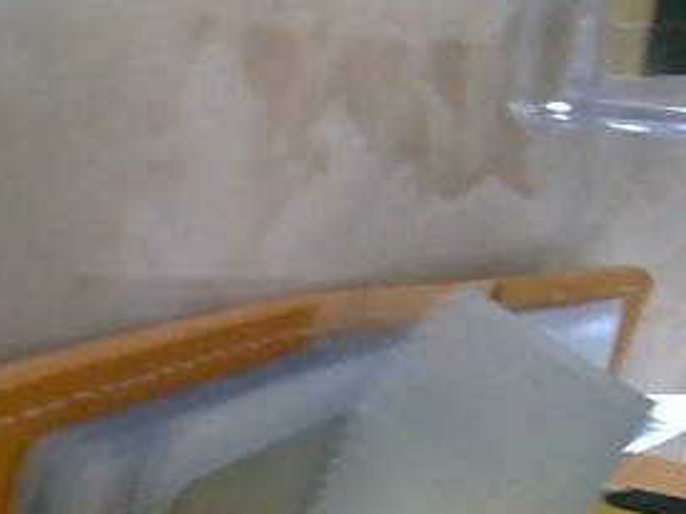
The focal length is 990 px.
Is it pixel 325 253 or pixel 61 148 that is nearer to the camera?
pixel 61 148

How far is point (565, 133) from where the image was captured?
0.167 m

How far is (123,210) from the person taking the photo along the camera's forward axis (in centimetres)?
8.8

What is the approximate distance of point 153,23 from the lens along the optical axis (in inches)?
3.34

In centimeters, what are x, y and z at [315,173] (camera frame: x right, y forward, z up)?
(-0.3, 11.2, 0.9)

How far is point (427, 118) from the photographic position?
0.423ft

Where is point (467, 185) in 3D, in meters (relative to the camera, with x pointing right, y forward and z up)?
(0.017, 0.144, 0.010)

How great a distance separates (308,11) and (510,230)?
0.069 meters

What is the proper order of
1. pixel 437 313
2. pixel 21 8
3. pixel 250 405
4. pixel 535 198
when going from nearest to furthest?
1. pixel 21 8
2. pixel 250 405
3. pixel 437 313
4. pixel 535 198

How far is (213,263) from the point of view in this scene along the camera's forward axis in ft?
0.332

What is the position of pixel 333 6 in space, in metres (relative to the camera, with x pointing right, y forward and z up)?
(-0.001, 0.106, 0.026)

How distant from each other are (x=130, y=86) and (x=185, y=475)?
35 mm

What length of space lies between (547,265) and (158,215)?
0.101 m

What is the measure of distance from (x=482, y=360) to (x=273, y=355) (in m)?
0.025

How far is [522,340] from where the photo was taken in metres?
0.117

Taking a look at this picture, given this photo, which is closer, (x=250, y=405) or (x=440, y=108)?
(x=250, y=405)

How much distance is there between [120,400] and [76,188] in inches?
0.75

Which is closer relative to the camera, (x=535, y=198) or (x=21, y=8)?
(x=21, y=8)

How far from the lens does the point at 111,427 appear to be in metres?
0.080

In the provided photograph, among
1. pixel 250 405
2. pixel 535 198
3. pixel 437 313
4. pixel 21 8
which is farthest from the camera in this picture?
pixel 535 198

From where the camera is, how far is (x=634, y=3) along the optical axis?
0.459 feet

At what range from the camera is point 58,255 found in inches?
3.27

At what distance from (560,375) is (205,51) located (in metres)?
0.056
